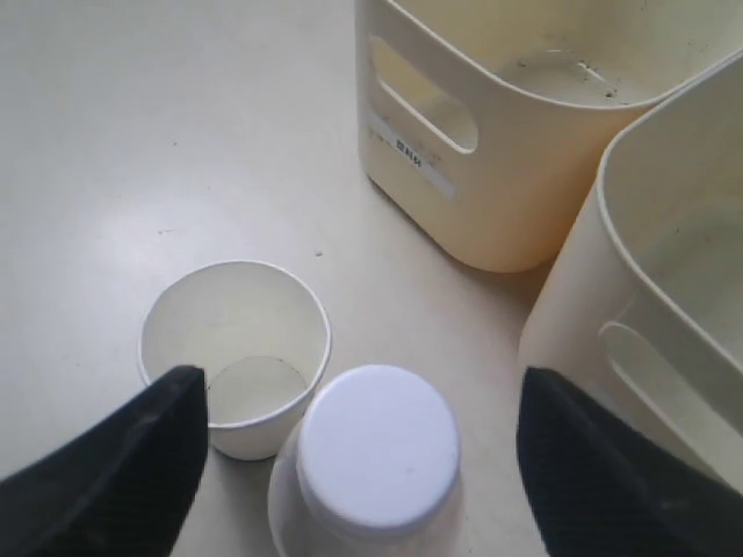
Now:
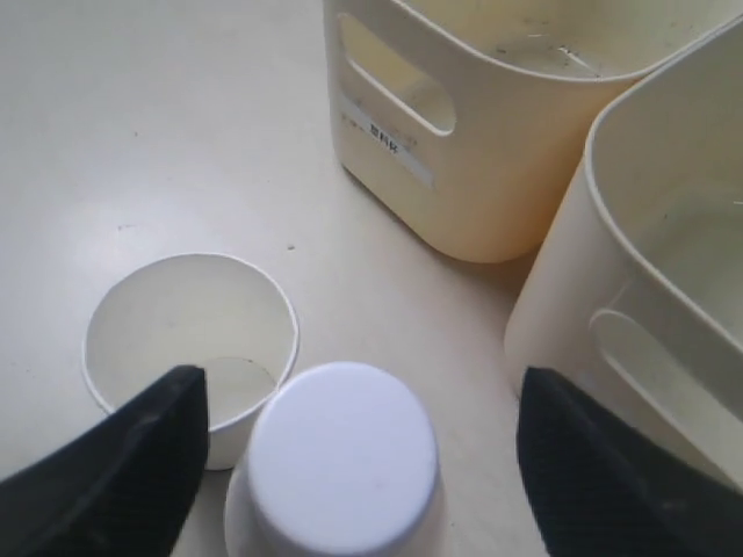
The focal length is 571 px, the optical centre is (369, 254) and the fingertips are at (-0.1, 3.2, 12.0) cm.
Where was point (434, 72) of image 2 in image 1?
[459, 95]
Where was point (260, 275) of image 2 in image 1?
[296, 283]
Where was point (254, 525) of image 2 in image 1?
[300, 504]
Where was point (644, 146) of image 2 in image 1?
[655, 168]
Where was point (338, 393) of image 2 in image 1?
[376, 391]
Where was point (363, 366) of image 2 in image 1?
[395, 368]
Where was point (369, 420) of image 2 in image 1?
[401, 415]
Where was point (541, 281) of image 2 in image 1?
[554, 293]
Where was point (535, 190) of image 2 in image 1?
[551, 206]
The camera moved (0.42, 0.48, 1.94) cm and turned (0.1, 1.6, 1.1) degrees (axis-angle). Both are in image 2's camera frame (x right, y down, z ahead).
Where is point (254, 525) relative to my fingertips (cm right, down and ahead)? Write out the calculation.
In image 1: (300, 504)
Lens distortion: small
With the camera's turn undone = (300, 504) rotated by (-0.1, -1.6, -1.1) degrees = (289, 508)
Parallax in x = 289 - 254 = 35 px
Pixels from centre = 289 - 369 = -80 px
Depth = (focal length * move right - pixels from centre * move ahead) / parallax = (571 * 0.42 - (-80) * 1.94) / 35 = (239.82 - (-155.2)) / 35 = 395.02 / 35 = 11.3 cm
Right of the camera = (x - centre x) * depth / focal length = (254 - 369) * 11.3 / 571 = -2.3 cm
Down from the camera = (y - centre y) * depth / focal length = (525 - 254) * 11.3 / 571 = 5.4 cm
From the fingertips = (right, down, depth) - fingertips = (-2.3, 5.4, 11.3) - (-0.1, 3.2, 12.0) = (-2.2, 2.2, -0.7) cm
Between the fingers? maybe
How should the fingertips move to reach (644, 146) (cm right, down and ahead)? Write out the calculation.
In image 1: (655, 168)
Lens distortion: small
With the camera's turn undone = (655, 168) rotated by (-0.1, -1.6, -1.1) degrees = (634, 165)
Parallax in y = 165 - 146 = 19 px
Pixels from centre = 165 - 254 = -89 px
Depth = (focal length * move down - pixels from centre * move ahead) / parallax = (571 * 0.48 - (-89) * 1.94) / 19 = (274.08 - (-172.66)) / 19 = 446.74 / 19 = 23.5 cm
Right of the camera = (x - centre x) * depth / focal length = (644 - 369) * 23.5 / 571 = 11.3 cm
Down from the camera = (y - centre y) * depth / focal length = (146 - 254) * 23.5 / 571 = -4.4 cm
From the fingertips = (right, down, depth) - fingertips = (11.3, -4.4, 23.5) - (-0.1, 3.2, 12.0) = (11.4, -7.6, 11.5) cm
Between the fingers? no
